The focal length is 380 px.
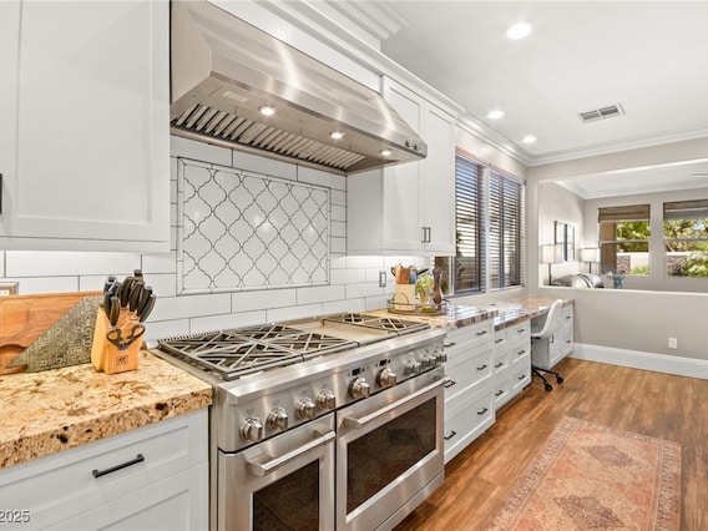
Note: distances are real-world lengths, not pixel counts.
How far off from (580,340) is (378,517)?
14.9 feet

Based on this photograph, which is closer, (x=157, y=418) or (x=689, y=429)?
(x=157, y=418)

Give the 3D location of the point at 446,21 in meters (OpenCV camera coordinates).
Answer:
(0.57, -1.50, 2.32)

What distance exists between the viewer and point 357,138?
1837mm

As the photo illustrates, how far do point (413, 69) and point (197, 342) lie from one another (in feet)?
8.30

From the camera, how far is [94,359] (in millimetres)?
1288

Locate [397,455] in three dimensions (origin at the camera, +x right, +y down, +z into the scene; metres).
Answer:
(0.20, 0.88, 1.75)

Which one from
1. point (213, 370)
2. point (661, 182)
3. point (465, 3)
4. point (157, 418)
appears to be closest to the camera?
point (157, 418)

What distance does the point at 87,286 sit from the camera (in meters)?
1.46

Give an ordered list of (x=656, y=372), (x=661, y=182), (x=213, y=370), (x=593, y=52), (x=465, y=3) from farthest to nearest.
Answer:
(x=661, y=182)
(x=656, y=372)
(x=593, y=52)
(x=465, y=3)
(x=213, y=370)

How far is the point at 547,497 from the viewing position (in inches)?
83.5

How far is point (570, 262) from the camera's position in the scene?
7065 millimetres

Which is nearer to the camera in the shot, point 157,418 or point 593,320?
point 157,418

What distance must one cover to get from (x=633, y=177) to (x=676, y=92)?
11.3 ft

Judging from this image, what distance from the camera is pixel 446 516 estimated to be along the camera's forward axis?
6.44 ft

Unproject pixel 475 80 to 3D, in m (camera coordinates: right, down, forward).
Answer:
(0.99, -1.51, 3.09)

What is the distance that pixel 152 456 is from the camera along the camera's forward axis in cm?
103

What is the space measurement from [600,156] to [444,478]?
4552 millimetres

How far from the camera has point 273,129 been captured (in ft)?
5.76

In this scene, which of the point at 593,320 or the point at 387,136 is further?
the point at 593,320

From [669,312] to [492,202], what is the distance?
2481 mm

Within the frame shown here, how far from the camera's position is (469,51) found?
2662 mm

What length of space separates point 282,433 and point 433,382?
0.96m
